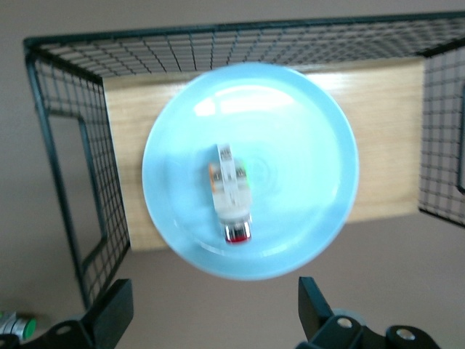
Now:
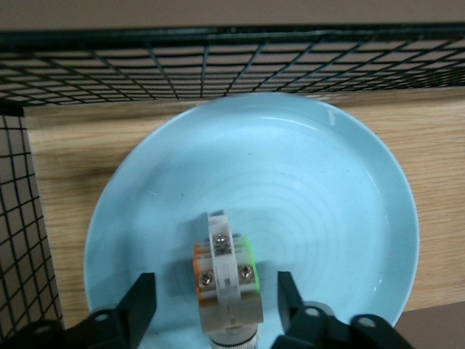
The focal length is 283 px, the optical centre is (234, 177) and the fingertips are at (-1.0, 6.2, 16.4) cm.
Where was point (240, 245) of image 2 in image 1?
[238, 161]
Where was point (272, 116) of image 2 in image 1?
[256, 79]
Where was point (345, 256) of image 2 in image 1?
[311, 173]
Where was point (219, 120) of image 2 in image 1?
[222, 82]
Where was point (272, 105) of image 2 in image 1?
[256, 71]
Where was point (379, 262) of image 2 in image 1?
[334, 177]
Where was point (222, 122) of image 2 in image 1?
[224, 83]
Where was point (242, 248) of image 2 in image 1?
[239, 161]
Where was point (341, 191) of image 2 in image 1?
[306, 129]
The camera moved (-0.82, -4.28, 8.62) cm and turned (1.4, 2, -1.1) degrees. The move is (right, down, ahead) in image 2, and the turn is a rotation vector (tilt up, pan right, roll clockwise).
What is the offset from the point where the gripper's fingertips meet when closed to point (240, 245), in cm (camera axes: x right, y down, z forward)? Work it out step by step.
Same point in image 1: (238, 161)
Lens distortion: small
Corrected for the turn = (238, 161) rotated by (-1.4, -2, 1.1) degrees = (228, 168)
Parallax in y = 168 - 245 = -77 px
Pixels from centre = 168 - 177 = -9 px
Depth = (focal length · move down - pixels from centre · move ahead) / parallax = (283 · (-4.28) - (-9) · 8.62) / (-77) = (-1211.24 - (-77.58)) / (-77) = -1133.66 / (-77) = 14.7 cm
Right of the camera = (x - centre x) · depth / focal length = (240 - 234) · 14.7 / 283 = 0.3 cm
Down from the camera = (y - centre y) · depth / focal length = (245 - 177) · 14.7 / 283 = 3.5 cm
Offset = (right, down, depth) - fingertips = (0.3, 3.5, 14.7) - (-1.0, 6.2, 16.4) = (1.3, -2.7, -1.7) cm
Would the fingertips close on that exact spot? no
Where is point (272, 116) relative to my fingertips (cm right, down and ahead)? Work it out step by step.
Same point in image 1: (256, 79)
Lens distortion: small
Corrected for the turn = (256, 79) rotated by (-1.4, -2, 1.1) degrees = (248, 87)
Parallax in y = 87 - 116 = -29 px
Pixels from centre = 87 - 177 = -90 px
Depth = (focal length · move down - pixels from centre · move ahead) / parallax = (283 · (-4.28) - (-90) · 8.62) / (-29) = (-1211.24 - (-775.8)) / (-29) = -435.44 / (-29) = 15.0 cm
Right of the camera = (x - centre x) · depth / focal length = (272 - 234) · 15.0 / 283 = 2.0 cm
Down from the camera = (y - centre y) · depth / focal length = (116 - 177) · 15.0 / 283 = -3.2 cm
Offset = (right, down, depth) - fingertips = (2.0, -3.2, 15.0) - (-1.0, 6.2, 16.4) = (3.0, -9.4, -1.4) cm
Would the fingertips close on that exact spot? no
